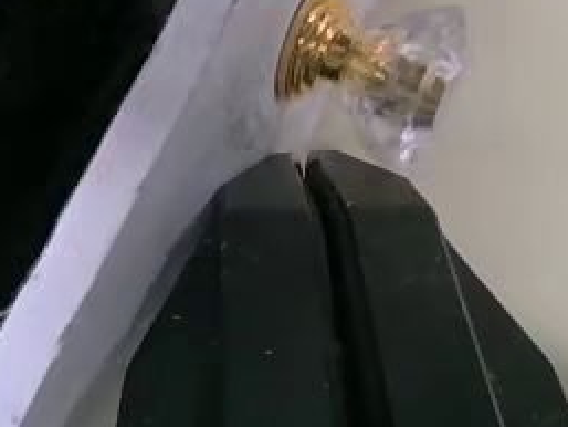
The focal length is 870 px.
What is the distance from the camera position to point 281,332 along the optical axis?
66 mm

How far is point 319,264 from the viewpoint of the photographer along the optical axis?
7.3 centimetres

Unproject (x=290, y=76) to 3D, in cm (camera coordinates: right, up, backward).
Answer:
(0.1, 1.4, -9.1)

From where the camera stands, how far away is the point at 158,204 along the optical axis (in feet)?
0.24

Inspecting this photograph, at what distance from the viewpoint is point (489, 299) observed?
7.1 cm

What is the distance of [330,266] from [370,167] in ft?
0.06

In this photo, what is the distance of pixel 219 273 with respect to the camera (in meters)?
0.07

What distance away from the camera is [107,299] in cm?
7.1

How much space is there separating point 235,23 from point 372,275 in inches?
0.95

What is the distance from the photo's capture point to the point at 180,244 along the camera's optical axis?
0.08m

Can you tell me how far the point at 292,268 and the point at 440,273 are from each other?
0.01 m

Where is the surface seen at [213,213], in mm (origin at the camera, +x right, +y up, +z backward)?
(-7, 0, -80)

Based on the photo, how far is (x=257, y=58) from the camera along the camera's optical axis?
82mm

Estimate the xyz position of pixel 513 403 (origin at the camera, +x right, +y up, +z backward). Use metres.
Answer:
(0.016, -0.013, -0.064)

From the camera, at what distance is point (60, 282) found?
69 mm
